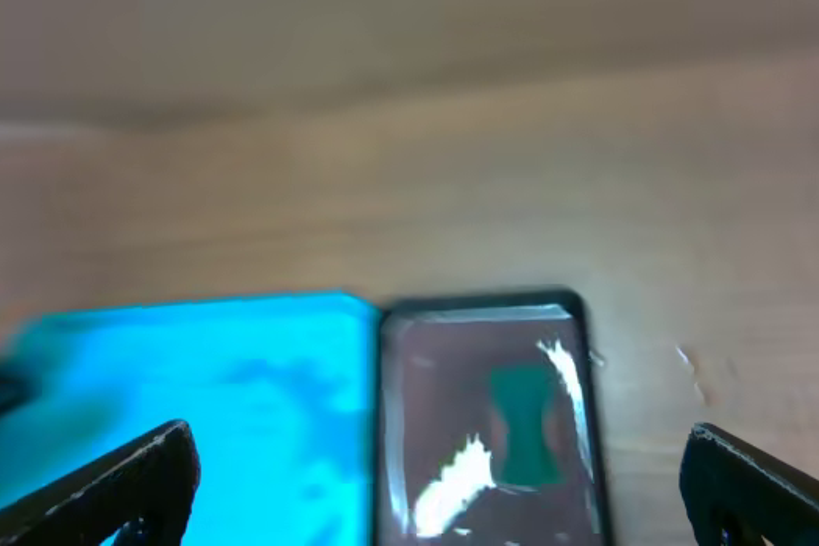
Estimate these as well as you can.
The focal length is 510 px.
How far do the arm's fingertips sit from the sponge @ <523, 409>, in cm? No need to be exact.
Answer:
36 centimeters.
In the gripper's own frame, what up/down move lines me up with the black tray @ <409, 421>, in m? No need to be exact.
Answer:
Down 0.25 meters.
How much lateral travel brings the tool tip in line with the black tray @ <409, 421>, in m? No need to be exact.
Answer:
Left 0.03 meters.
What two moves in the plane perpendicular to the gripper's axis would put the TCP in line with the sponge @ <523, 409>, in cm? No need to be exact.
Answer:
Right 7 centimeters, down 23 centimeters.
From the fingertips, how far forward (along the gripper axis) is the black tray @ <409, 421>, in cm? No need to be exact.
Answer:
28 centimeters.
